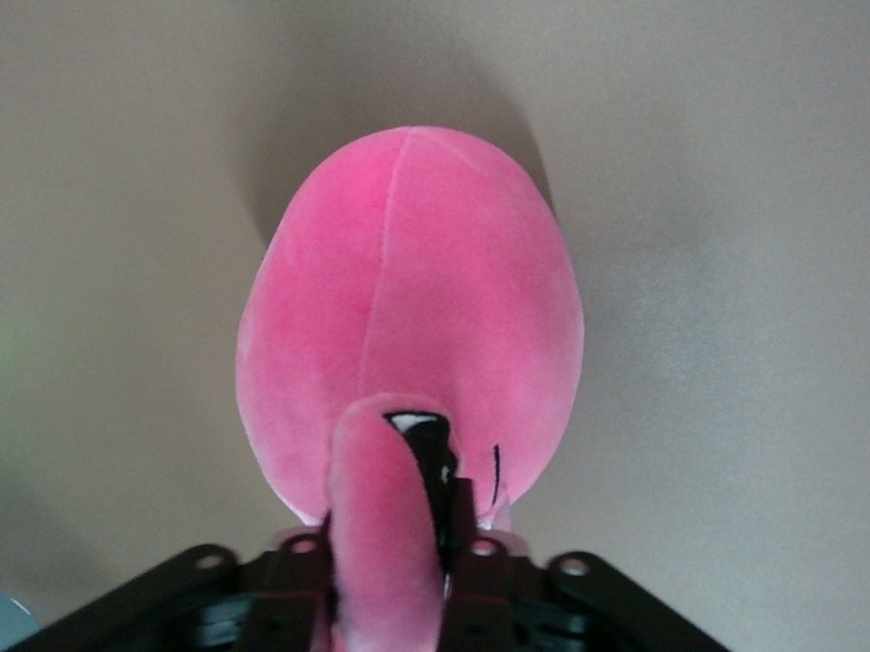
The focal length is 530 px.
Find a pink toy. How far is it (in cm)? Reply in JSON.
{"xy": [415, 298], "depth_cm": 14.9}
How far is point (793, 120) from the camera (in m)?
0.199
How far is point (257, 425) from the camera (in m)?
0.171
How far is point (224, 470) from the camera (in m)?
0.406
